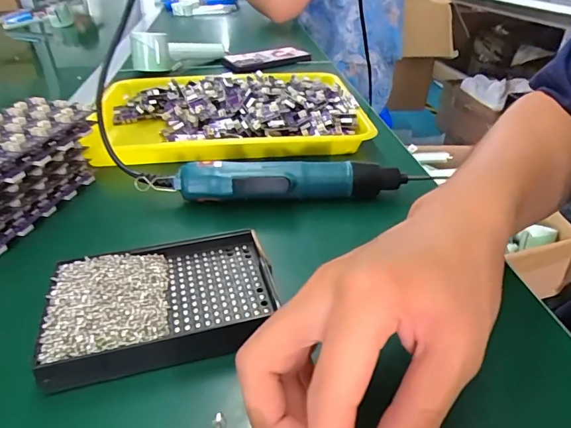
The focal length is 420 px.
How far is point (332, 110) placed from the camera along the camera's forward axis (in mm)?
495

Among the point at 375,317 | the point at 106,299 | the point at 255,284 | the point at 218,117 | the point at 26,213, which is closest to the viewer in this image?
the point at 375,317

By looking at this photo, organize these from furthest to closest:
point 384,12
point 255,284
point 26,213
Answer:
point 384,12, point 26,213, point 255,284

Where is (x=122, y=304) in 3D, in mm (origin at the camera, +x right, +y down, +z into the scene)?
(-98, 55, 253)

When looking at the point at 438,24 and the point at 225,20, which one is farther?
the point at 438,24

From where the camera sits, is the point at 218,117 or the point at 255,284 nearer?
the point at 255,284

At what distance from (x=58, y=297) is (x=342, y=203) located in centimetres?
24.3

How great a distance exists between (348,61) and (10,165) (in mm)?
941

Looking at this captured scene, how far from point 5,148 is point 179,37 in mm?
1003

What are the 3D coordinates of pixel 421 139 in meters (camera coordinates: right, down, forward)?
(0.717, -0.393, 2.207)

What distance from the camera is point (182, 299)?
269mm

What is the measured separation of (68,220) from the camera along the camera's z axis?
14.83 inches

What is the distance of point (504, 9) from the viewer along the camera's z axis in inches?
58.61

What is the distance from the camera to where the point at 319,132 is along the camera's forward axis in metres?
0.48

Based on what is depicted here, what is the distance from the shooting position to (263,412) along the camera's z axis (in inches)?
6.57

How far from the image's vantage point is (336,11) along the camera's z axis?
1080 millimetres

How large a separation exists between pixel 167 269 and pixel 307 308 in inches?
5.64

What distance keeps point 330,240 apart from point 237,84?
25.5 centimetres

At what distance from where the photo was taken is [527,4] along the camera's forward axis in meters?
1.42

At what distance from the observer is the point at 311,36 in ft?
3.71

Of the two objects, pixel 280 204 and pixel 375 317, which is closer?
pixel 375 317

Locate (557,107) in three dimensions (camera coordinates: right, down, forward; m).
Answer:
(0.206, -0.081, 0.317)

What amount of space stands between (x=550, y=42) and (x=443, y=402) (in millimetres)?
2594
